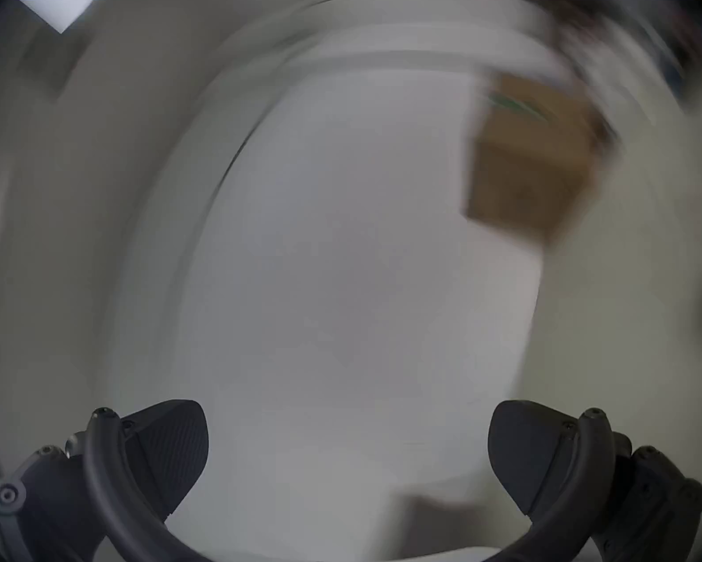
Report the point-to-point distance between the point at (493, 155) and the point at (521, 272). Use centimeters.

58.6 cm

What depth would a depth sensor at the camera report for the point at (512, 190)? Use centimeters.

95.1 cm

Where along the depth axis is the point at (522, 246), counting from the camera? Use centimeters.

106.7 cm

What's the depth to the point at (500, 334)? Use centimeters.

104.5 cm

Distance of the point at (493, 155) from camera < 60 cm? Return a boolean.

false

At what distance from the camera does the point at (521, 272) appear? Use centimeters.

105.2 cm

